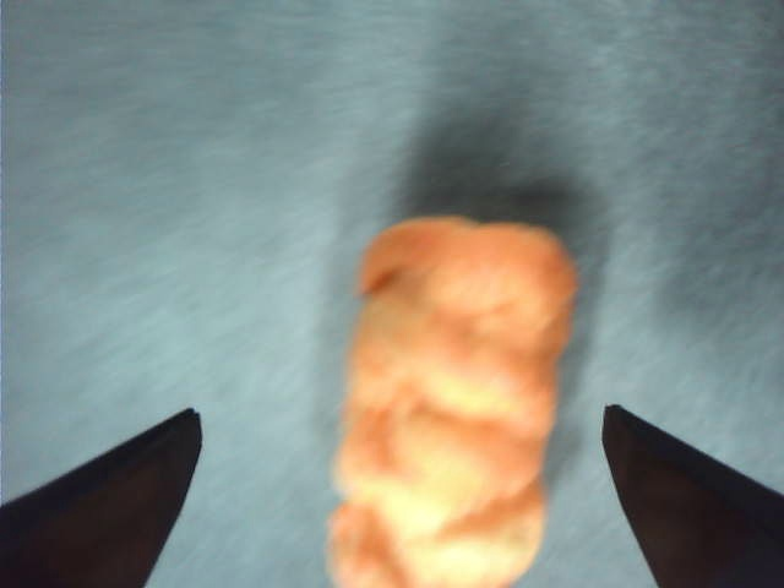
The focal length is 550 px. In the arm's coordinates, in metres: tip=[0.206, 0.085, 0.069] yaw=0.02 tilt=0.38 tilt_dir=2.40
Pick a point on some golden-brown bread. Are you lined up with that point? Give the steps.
Golden-brown bread: pixel (453, 392)
Going straight down, the gripper lands at: (409, 420)
Gap right in the image ≈ 0.010 m
Gap up in the image ≈ 0.008 m
Image right, in the arm's axes = (cos(yaw), sin(yaw)) = (cos(0.02), sin(0.02)) = (1.000, 0.020)
Image up, in the arm's axes = (-sin(yaw), cos(yaw)) = (-0.020, 1.000)
Move = gap right * image right + gap up * image up = 0.010 * (1.000, 0.020) + 0.008 * (-0.020, 1.000) = (0.010, 0.008) m
Target = tip + move = (0.206, 0.085) + (0.010, 0.008) = (0.216, 0.093) m
Distance to move = sqrt(0.010^2 + 0.008^2) = 0.013 m
Lined up (within 0.02 m)? 0.013 < 0.02, so yes
